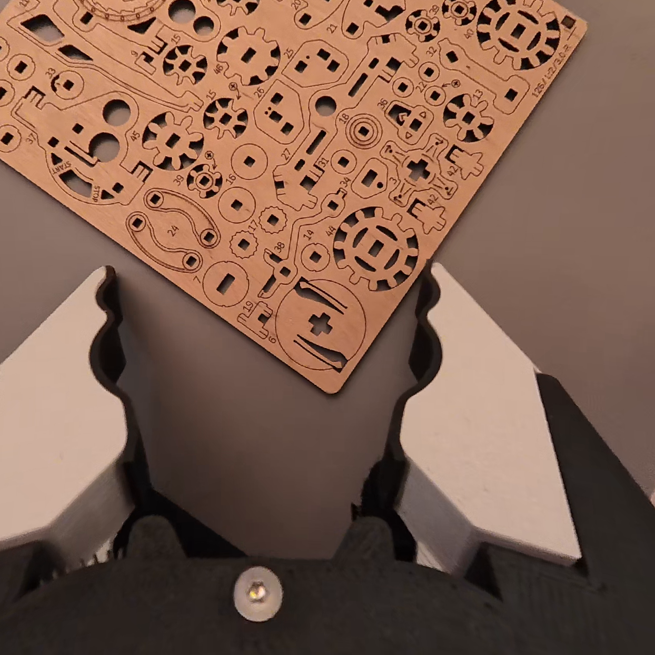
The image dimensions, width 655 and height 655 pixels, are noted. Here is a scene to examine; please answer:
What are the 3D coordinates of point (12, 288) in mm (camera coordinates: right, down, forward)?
(-112, -14, 136)

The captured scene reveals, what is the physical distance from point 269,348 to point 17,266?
0.10 meters

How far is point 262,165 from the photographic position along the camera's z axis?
0.15 metres

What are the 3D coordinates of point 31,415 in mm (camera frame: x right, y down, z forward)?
(-55, 16, 73)

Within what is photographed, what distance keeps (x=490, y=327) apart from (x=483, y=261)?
0.06 metres

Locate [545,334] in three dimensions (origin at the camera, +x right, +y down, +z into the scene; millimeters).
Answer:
(74, 1, 161)

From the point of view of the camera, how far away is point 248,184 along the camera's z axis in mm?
146

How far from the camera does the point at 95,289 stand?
0.349 feet

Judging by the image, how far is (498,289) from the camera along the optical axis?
6.25 inches

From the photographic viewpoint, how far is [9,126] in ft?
0.44

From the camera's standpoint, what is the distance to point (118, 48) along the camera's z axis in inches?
5.50

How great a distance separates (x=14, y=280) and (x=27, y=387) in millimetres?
83

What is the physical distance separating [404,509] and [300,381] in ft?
0.25

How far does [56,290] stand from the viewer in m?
0.14

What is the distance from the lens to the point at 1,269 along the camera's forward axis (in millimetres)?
135

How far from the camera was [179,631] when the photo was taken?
4.8cm
